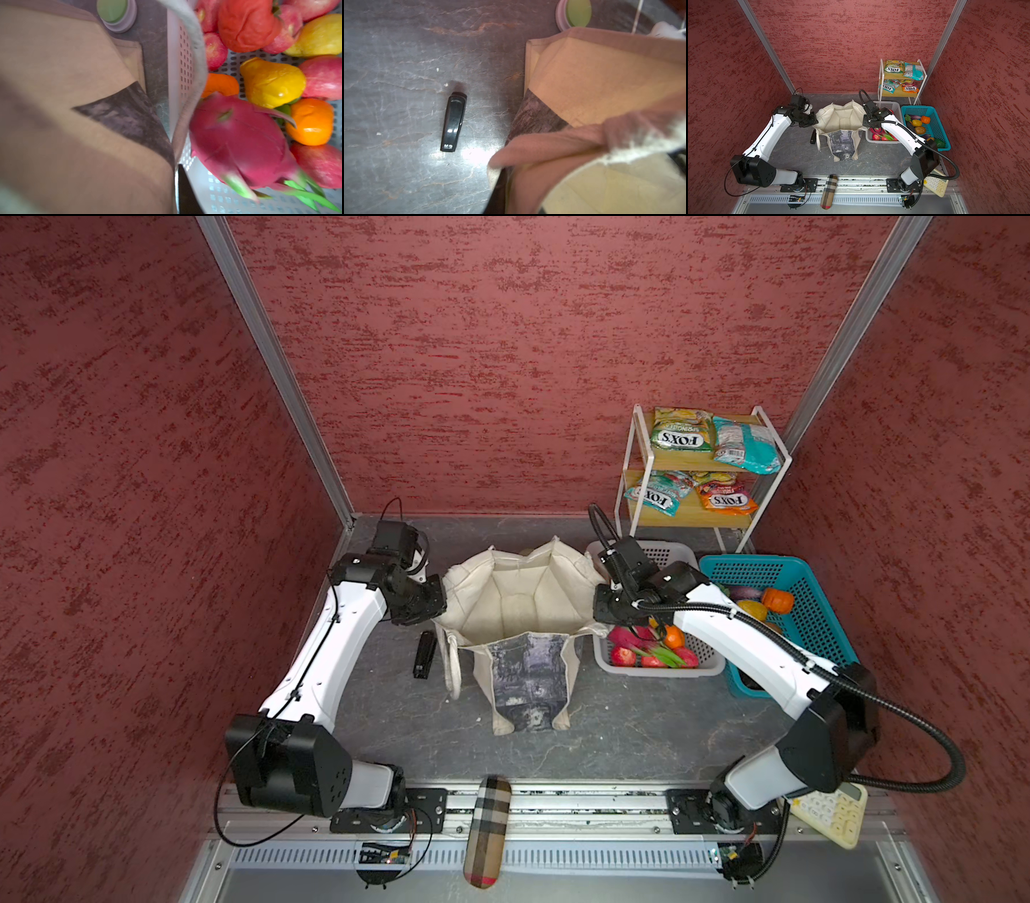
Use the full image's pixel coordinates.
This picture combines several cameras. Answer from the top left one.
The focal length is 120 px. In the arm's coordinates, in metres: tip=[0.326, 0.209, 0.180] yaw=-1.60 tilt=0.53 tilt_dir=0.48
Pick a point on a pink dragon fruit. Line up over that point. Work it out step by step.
Pink dragon fruit: pixel (240, 144)
Spot straight below the gripper: (189, 128)
Offset right in the image ≈ 0.059 m
Offset up in the image ≈ 0.018 m (measured parallel to the ground, though from here the point appears below the landing spot)
Image right, in the arm's axes = (cos(yaw), sin(yaw)) = (cos(-1.60), sin(-1.60)) = (-0.029, -1.000)
Image up, in the arm's axes = (-sin(yaw), cos(yaw)) = (1.000, -0.029)
Move = offset right × image right + offset up × image up = 0.059 × (-0.029, -1.000) + 0.018 × (1.000, -0.029) = (0.016, -0.060) m
New position = tip + move = (0.326, 0.209) + (0.016, -0.060) = (0.342, 0.149) m
Length of the move = √(0.016² + (-0.060)²) = 0.062 m
Lined up before moving (within 0.02 m)? 0.062 ≥ 0.02, so no
